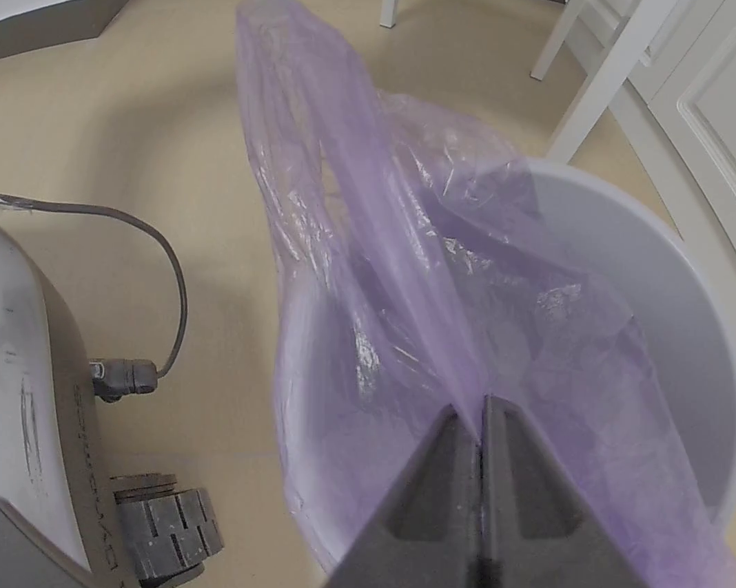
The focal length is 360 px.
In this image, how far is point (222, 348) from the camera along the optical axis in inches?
14.71

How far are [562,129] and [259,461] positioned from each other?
1.416 feet

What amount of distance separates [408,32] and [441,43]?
72 millimetres

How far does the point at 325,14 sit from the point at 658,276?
77.6 centimetres

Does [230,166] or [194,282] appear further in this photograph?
[230,166]

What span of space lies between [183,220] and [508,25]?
0.788 meters

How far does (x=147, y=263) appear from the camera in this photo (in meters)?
0.404

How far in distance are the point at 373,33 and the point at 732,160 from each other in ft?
2.214

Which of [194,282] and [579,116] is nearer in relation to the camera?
[579,116]

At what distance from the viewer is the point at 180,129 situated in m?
0.480

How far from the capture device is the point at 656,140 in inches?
17.20

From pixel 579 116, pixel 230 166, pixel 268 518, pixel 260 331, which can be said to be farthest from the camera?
pixel 230 166

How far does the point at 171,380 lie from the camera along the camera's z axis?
1.186 ft

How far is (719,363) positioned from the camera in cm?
13.1

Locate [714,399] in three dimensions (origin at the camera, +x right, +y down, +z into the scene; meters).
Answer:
(0.170, 0.066, 0.129)

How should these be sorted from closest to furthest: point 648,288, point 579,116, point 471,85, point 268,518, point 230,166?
point 648,288
point 579,116
point 268,518
point 230,166
point 471,85

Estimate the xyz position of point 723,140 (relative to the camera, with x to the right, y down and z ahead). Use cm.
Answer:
(49.0, -19.8, 30.4)

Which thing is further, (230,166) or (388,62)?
(388,62)

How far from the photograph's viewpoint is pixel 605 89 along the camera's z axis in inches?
8.85

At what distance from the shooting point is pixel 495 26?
2.066 ft

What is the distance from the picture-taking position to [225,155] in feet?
1.516

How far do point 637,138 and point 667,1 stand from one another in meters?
0.449

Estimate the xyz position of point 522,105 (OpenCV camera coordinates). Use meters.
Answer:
(0.260, -0.329, 0.526)
